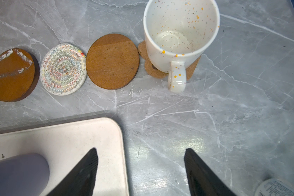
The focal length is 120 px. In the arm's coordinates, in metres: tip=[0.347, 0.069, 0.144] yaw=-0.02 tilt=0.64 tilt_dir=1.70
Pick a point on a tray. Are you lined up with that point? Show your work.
Tray: at (69, 134)
Going straight down, the gripper lands at: (149, 127)
Error right in the picture ≈ -0.157 m
Error up in the picture ≈ -0.014 m
Picture right, in the arm's axes = (cos(yaw), sin(yaw)) = (cos(-0.02), sin(-0.02)) = (1.000, -0.020)
Picture up, in the arm's axes = (-sin(yaw), cos(yaw)) = (0.020, 1.000)
Move = error right · picture right + error up · picture up = -0.157 · (1.000, -0.020) + (-0.014) · (0.020, 1.000) = (-0.157, -0.011) m
New position = tip + move = (0.347, 0.069) + (-0.157, -0.011) = (0.190, 0.058) m
Length of the move = √((-0.157)² + (-0.011)²) = 0.157 m
Lined up (within 0.02 m)? 0.157 ≥ 0.02, so no
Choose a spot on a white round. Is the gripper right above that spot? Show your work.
White round: at (63, 69)
Going straight down, the gripper lands at: (149, 127)
Error right in the picture ≈ -0.179 m
Error up in the picture ≈ 0.109 m
Picture right, in the arm's axes = (cos(yaw), sin(yaw)) = (cos(-0.02), sin(-0.02)) = (1.000, -0.020)
Picture up, in the arm's axes = (-sin(yaw), cos(yaw)) = (0.020, 1.000)
Move = error right · picture right + error up · picture up = -0.179 · (1.000, -0.020) + 0.109 · (0.020, 1.000) = (-0.177, 0.113) m
New position = tip + move = (0.347, 0.069) + (-0.177, 0.113) = (0.170, 0.182) m
Length of the move = √((-0.177)² + 0.113²) = 0.210 m
Lined up (within 0.02 m)? 0.210 ≥ 0.02, so no
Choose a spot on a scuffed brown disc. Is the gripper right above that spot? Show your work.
Scuffed brown disc: at (11, 73)
Going straight down, the gripper lands at: (149, 127)
Error right in the picture ≈ -0.293 m
Error up in the picture ≈ 0.102 m
Picture right, in the arm's axes = (cos(yaw), sin(yaw)) = (cos(-0.02), sin(-0.02)) = (1.000, -0.020)
Picture up, in the arm's axes = (-sin(yaw), cos(yaw)) = (0.020, 1.000)
Move = error right · picture right + error up · picture up = -0.293 · (1.000, -0.020) + 0.102 · (0.020, 1.000) = (-0.291, 0.108) m
New position = tip + move = (0.347, 0.069) + (-0.291, 0.108) = (0.056, 0.177) m
Length of the move = √((-0.291)² + 0.108²) = 0.310 m
Lined up (within 0.02 m)? 0.310 ≥ 0.02, so no
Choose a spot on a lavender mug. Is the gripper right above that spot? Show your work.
Lavender mug: at (14, 169)
Going straight down, the gripper lands at: (149, 127)
Error right in the picture ≈ -0.198 m
Error up in the picture ≈ -0.049 m
Picture right, in the arm's axes = (cos(yaw), sin(yaw)) = (cos(-0.02), sin(-0.02)) = (1.000, -0.020)
Picture up, in the arm's axes = (-sin(yaw), cos(yaw)) = (0.020, 1.000)
Move = error right · picture right + error up · picture up = -0.198 · (1.000, -0.020) + (-0.049) · (0.020, 1.000) = (-0.199, -0.045) m
New position = tip + move = (0.347, 0.069) + (-0.199, -0.045) = (0.148, 0.024) m
Length of the move = √((-0.199)² + (-0.045)²) = 0.204 m
Lined up (within 0.02 m)? 0.204 ≥ 0.02, so no
